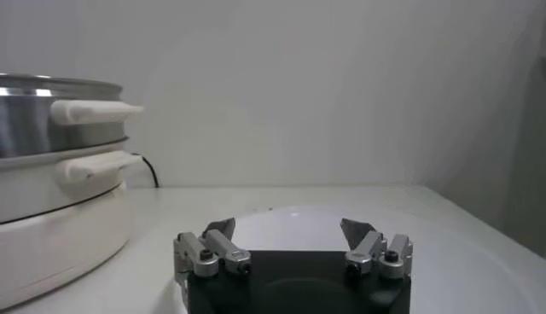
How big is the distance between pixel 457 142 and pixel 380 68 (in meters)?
0.239

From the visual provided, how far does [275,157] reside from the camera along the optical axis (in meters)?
0.653

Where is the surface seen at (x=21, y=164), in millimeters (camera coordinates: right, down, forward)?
(-237, 6, 258)

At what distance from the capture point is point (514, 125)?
0.598m

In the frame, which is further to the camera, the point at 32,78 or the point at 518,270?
the point at 518,270

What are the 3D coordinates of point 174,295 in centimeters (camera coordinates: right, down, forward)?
(-10.6, 14.3, 29.0)

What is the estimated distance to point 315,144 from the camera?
640 millimetres

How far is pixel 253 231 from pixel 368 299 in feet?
0.970

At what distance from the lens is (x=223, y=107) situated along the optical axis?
0.642 meters

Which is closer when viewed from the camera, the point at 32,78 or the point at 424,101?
the point at 32,78

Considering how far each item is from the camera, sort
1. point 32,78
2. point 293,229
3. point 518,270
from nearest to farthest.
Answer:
point 32,78
point 518,270
point 293,229

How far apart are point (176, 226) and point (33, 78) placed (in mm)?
282

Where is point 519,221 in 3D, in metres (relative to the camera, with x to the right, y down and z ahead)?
(0.563, 0.146, 0.641)

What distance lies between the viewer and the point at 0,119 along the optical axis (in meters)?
0.244

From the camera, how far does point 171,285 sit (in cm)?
30.8

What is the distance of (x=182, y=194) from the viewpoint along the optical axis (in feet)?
2.083

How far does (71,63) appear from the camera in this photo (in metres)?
0.660

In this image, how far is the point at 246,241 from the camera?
0.384 metres

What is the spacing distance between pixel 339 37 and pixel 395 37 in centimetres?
11.4

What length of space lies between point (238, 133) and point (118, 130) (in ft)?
1.024

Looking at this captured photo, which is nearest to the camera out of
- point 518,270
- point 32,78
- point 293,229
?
point 32,78

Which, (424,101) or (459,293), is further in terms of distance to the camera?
(424,101)

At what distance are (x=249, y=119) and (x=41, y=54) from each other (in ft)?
1.730
